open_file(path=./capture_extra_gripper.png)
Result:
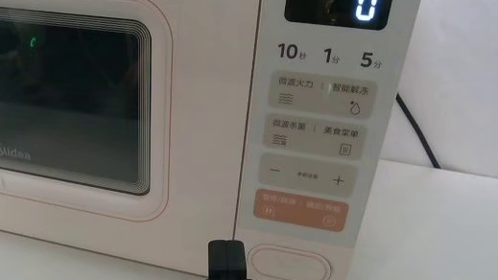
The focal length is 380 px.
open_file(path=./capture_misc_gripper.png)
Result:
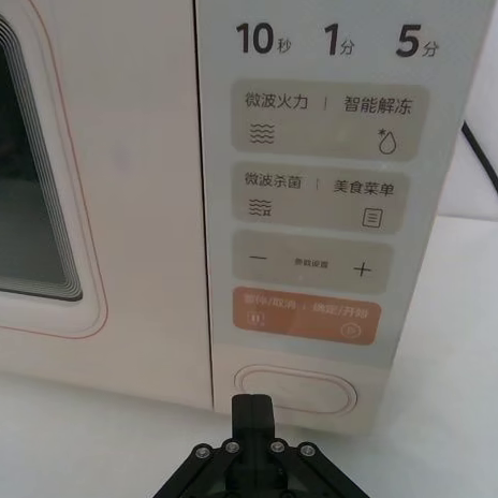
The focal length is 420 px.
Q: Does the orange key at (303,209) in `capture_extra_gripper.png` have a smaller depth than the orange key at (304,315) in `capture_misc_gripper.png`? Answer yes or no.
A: no
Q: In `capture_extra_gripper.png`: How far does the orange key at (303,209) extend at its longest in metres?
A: 0.058 metres
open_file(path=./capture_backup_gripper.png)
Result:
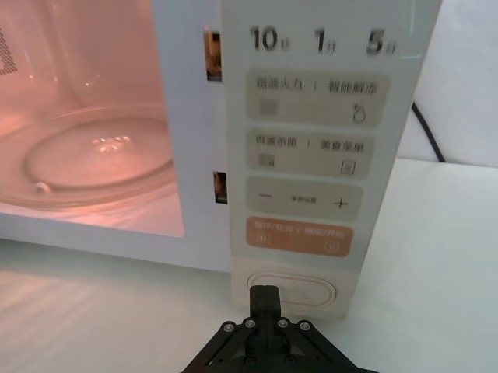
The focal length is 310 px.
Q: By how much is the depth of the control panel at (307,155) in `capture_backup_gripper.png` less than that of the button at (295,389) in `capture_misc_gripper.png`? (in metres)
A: 0.053 metres
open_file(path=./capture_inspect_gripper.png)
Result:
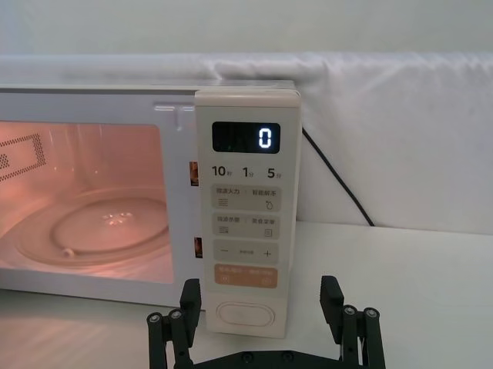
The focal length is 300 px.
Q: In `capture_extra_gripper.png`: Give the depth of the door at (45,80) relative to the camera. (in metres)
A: 0.253 metres
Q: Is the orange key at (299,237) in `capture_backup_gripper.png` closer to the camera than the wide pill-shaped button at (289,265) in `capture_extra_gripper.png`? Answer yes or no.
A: yes
